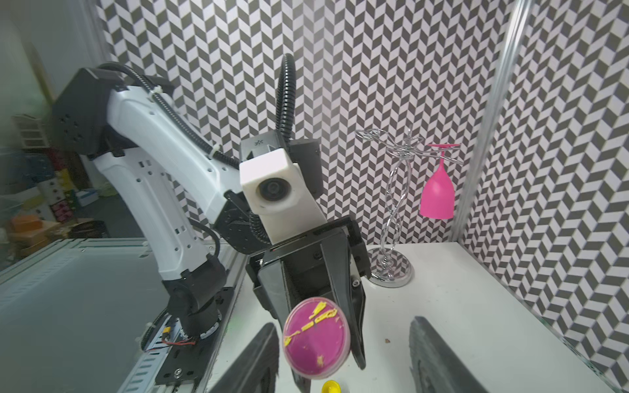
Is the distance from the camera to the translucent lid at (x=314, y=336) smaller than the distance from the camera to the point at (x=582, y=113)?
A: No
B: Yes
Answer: B
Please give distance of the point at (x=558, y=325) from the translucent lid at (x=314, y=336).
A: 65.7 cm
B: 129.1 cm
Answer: A
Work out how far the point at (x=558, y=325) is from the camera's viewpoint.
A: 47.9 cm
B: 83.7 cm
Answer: A
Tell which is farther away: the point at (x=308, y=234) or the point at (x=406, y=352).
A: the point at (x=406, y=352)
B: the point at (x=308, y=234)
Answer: A
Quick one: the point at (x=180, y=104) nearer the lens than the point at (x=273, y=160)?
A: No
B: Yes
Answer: A
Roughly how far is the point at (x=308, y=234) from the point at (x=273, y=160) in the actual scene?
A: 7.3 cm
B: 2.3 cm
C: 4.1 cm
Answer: A
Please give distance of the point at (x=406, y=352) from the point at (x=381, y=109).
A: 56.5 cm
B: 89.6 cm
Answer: A
